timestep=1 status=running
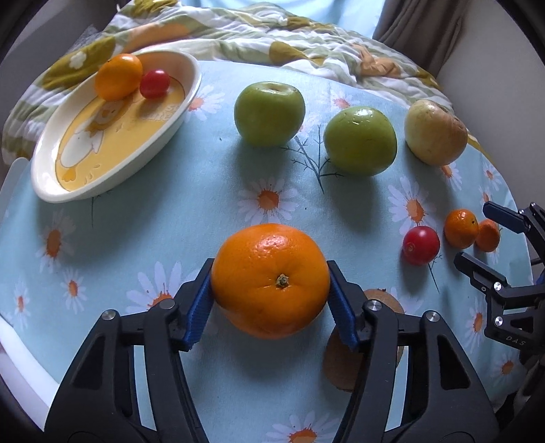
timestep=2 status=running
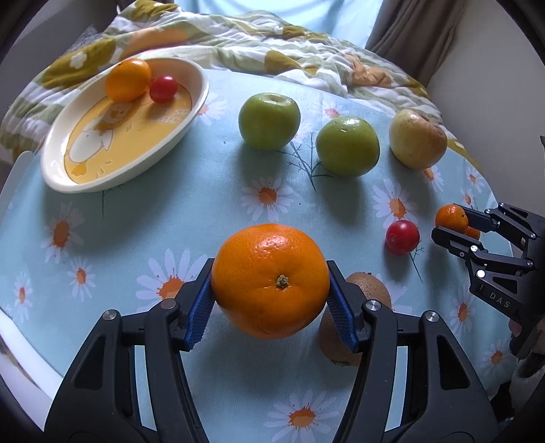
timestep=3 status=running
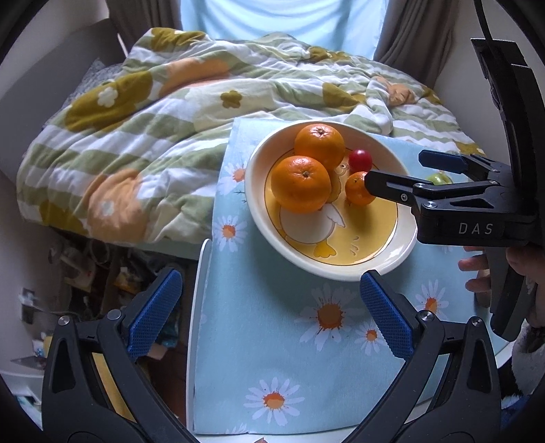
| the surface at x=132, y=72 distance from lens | 0.544 m |
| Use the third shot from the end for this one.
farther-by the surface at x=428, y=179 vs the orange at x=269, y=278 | 0.086 m |
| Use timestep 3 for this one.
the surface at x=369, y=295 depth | 0.098 m |
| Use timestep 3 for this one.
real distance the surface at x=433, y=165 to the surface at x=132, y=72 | 0.974 m |
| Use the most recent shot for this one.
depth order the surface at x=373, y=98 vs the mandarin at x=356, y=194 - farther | the surface at x=373, y=98 |
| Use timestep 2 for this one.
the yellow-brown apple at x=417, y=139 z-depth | 0.163 m |
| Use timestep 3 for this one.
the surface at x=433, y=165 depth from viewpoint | 0.168 m |
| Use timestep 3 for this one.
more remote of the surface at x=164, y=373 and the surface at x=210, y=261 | the surface at x=164, y=373 |
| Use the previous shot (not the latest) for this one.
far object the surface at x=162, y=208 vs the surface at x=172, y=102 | the surface at x=172, y=102 |
